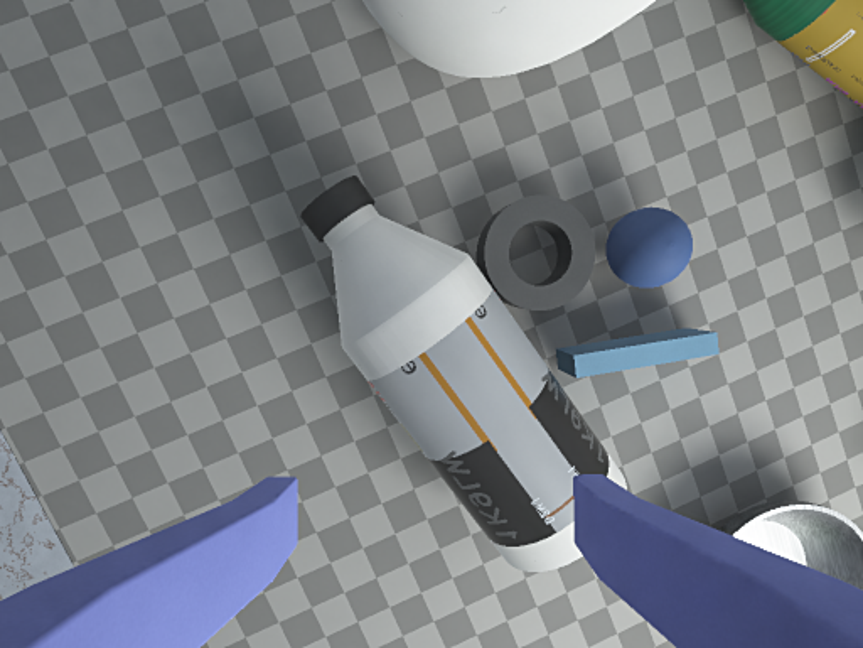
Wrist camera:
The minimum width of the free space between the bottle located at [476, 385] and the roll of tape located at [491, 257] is 0.008 m.
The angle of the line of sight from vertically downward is 8 degrees.
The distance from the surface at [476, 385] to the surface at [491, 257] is 0.074 m.
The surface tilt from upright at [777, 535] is 90 degrees.
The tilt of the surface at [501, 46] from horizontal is 82 degrees.
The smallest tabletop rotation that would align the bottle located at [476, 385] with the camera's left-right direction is 54 degrees.
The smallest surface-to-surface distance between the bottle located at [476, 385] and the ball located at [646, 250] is 0.060 m.
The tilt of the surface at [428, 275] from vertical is 53 degrees.
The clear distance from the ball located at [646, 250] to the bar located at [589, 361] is 0.027 m.
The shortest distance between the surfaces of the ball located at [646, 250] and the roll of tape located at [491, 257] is 0.007 m.
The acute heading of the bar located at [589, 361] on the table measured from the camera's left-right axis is 8 degrees.
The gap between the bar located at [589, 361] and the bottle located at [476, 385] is 0.012 m.
